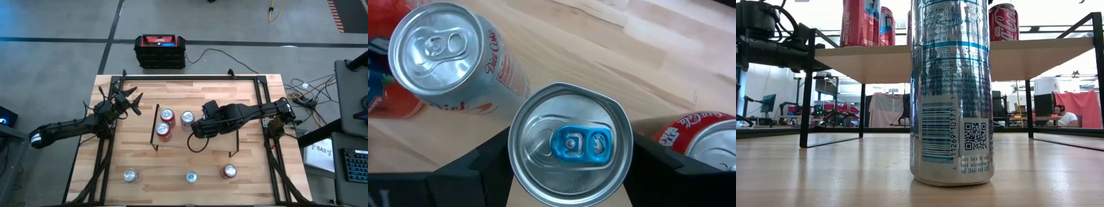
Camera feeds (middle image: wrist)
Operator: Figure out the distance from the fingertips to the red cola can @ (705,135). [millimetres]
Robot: 65 mm
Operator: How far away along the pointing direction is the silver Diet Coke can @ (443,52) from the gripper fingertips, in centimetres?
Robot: 0.5 cm
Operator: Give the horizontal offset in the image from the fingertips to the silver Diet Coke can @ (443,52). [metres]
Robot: 0.068 m left
